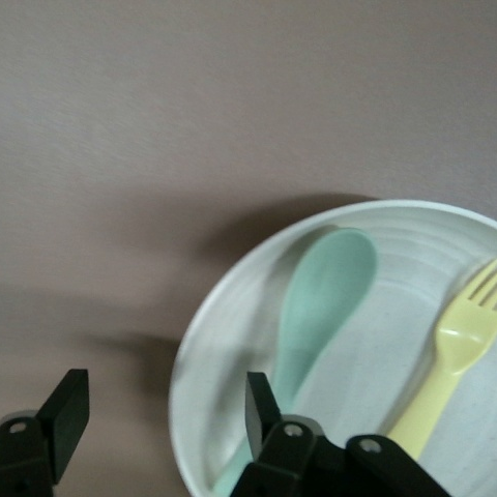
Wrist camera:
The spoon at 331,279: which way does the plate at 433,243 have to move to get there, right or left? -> left
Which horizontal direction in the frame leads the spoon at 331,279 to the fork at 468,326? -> right
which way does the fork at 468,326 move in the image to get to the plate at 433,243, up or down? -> up
